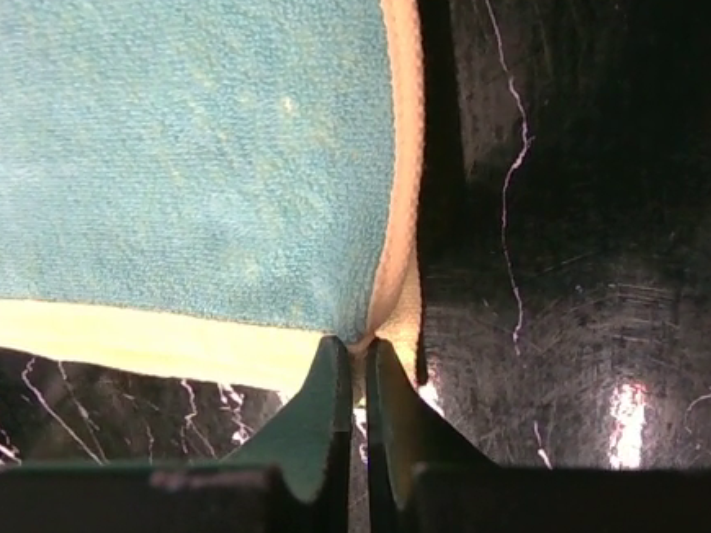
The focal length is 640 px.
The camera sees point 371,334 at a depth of 15.9 centimeters.
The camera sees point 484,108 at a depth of 13.0 centimeters.
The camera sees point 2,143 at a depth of 17.6 centimeters.
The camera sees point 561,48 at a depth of 11.8 centimeters.
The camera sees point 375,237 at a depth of 14.6 centimeters.
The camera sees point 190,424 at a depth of 23.0 centimeters.
